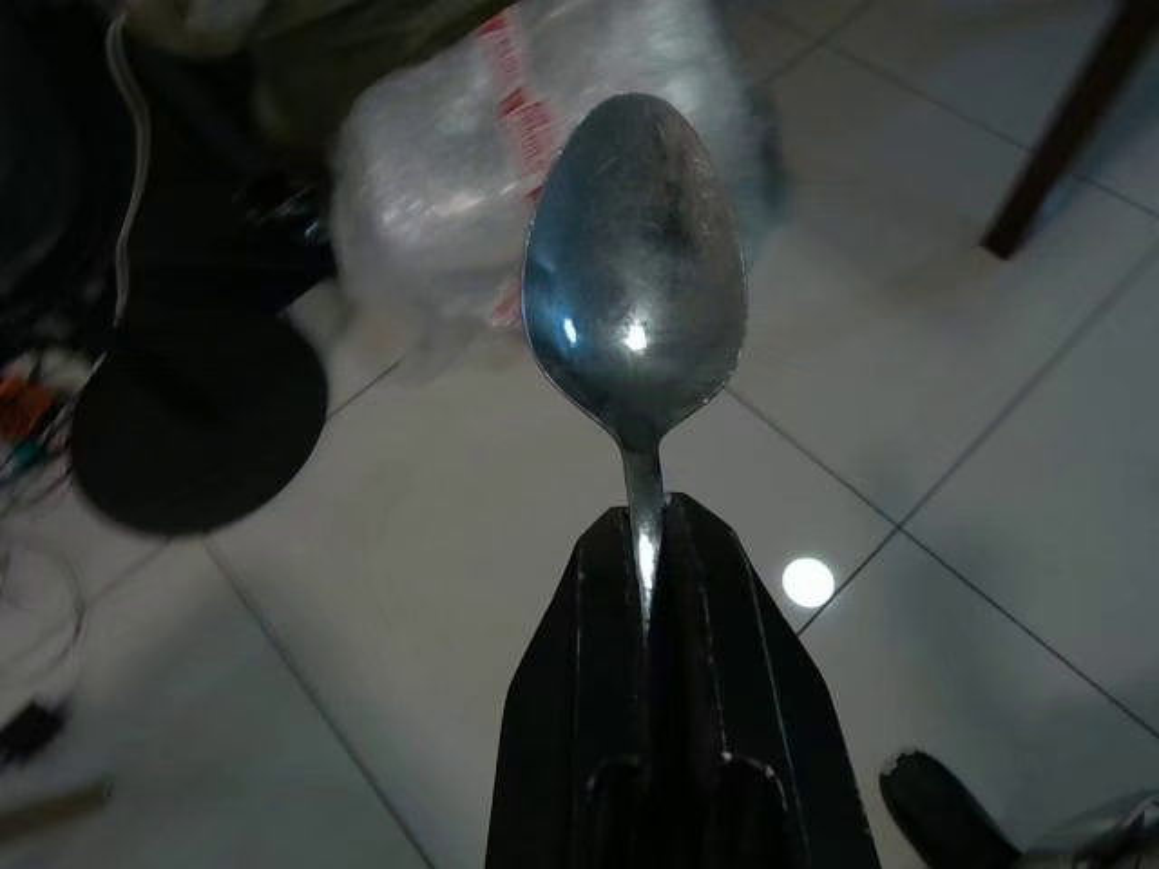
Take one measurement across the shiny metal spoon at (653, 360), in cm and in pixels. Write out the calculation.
Actual size ~ 3.2 cm
Opposite edges: (538, 360), (736, 360)
Size in the image = 736 - 538 = 198 px
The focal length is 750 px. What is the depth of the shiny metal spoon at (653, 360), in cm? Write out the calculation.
Distance from the camera = focal length * actual size / size in the image = 750 * 3.2 / 198 = 12.1 cm
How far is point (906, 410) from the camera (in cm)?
84.6
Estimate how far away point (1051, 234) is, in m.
0.956
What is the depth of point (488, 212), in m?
0.767
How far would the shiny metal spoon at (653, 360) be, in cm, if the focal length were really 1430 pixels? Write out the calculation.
Distance from the camera = focal length * actual size / size in the image = 1430 * 3.2 / 198 = 23.1 cm
